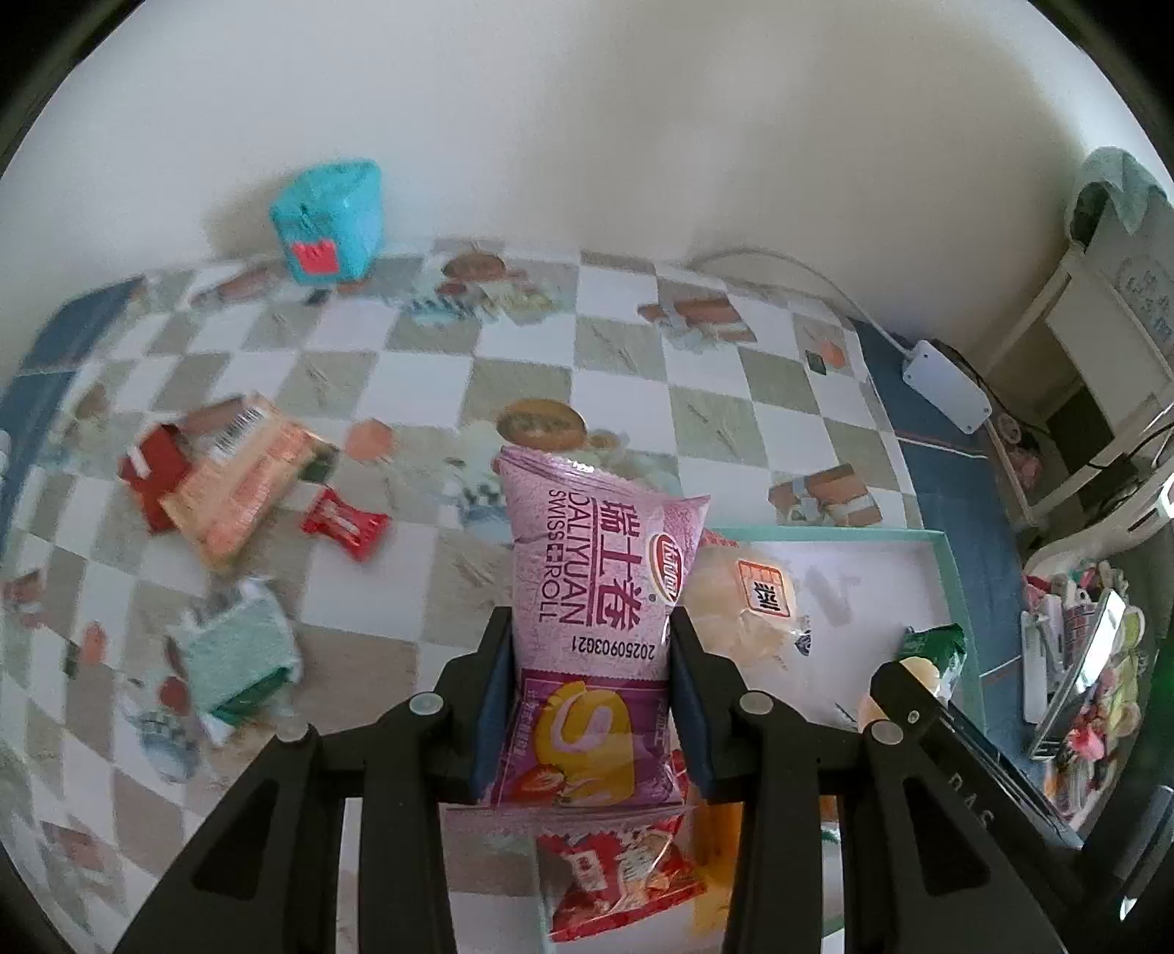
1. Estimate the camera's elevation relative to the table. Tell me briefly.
It's 21.2 centimetres up.
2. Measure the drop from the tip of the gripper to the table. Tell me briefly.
I'd estimate 8.2 centimetres.
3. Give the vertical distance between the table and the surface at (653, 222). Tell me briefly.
Its height is 3.9 centimetres.
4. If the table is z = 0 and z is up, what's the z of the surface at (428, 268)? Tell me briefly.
Its height is 0.0 centimetres.
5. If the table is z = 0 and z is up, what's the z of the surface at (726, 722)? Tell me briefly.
Its height is 13.3 centimetres.
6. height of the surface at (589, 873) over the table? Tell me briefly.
Its height is 4.7 centimetres.
